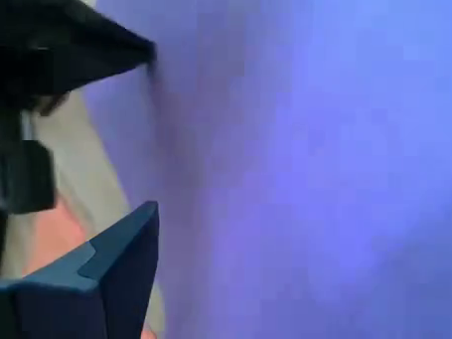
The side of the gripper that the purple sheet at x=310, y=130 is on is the right.
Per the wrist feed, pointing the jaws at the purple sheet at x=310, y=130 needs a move up.
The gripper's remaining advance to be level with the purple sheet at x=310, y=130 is 3.6 centimetres.
